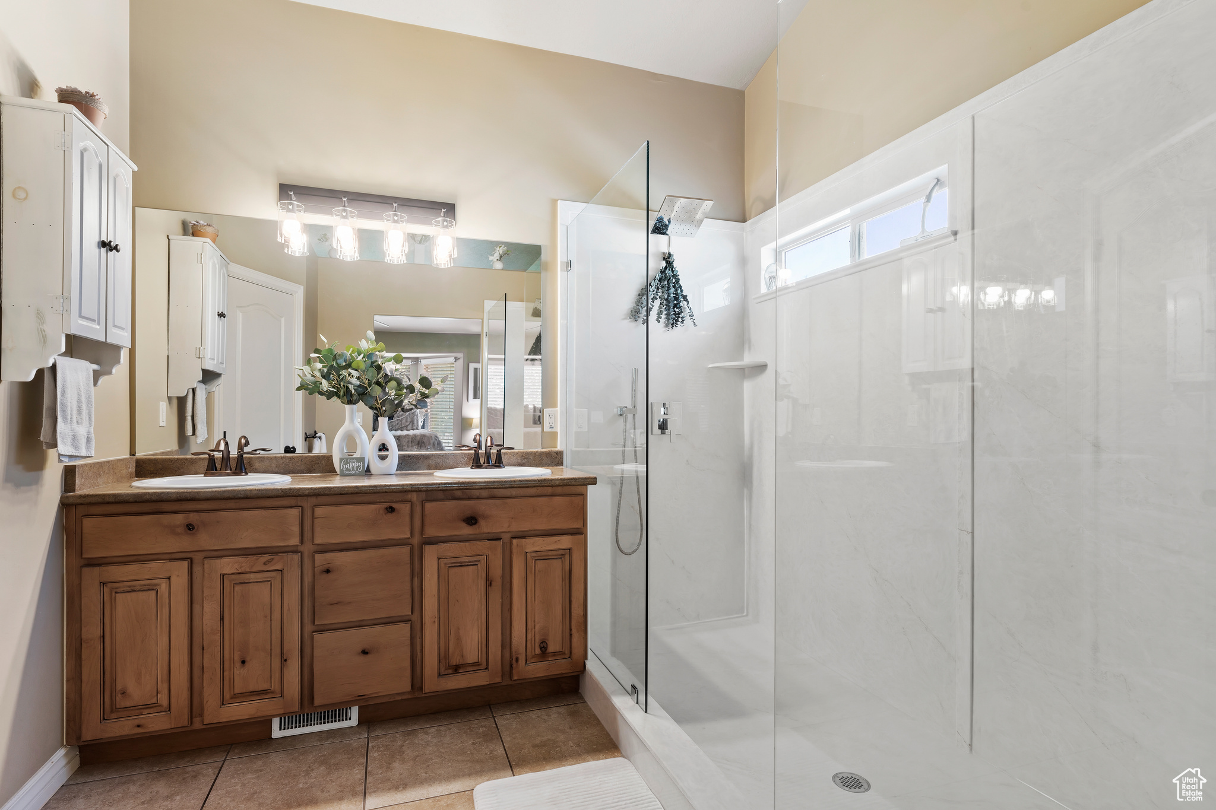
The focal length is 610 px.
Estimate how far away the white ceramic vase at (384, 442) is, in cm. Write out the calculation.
Edges: (383, 416), (383, 474)
True size: about 23.4 cm
Size in the image = 474 - 416 = 58 px
Distance = focal length * true size / size in the image = 610 * 23.4 / 58 = 246.1 cm
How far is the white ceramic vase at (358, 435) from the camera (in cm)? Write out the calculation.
Edges: (355, 404), (339, 473)
True size: about 28.1 cm
Size in the image = sqrt((355 - 339)^2 + (473 - 404)^2) = 71 px
Distance = focal length * true size / size in the image = 610 * 28.1 / 71 = 241.4 cm
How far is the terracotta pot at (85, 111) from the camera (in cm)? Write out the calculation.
Edges: (63, 101), (101, 128)
True size: about 13.8 cm
Size in the image = sqrt((101 - 63)^2 + (128 - 101)^2) = 47 px
Distance = focal length * true size / size in the image = 610 * 13.8 / 47 = 179.1 cm
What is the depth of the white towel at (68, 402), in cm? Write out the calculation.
Edges: (68, 357), (65, 462)
True size: about 30.0 cm
Size in the image = sqrt((68 - 65)^2 + (462 - 357)^2) = 105 px
Distance = focal length * true size / size in the image = 610 * 30.0 / 105 = 174.3 cm
